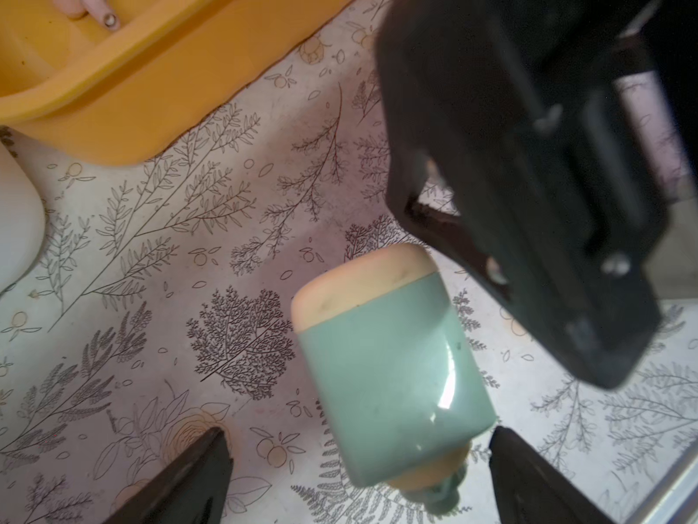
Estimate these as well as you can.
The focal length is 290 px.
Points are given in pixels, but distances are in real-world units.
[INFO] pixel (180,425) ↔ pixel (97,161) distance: 140 mm.
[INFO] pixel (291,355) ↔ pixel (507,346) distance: 121 mm.
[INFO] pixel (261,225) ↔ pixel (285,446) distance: 117 mm.
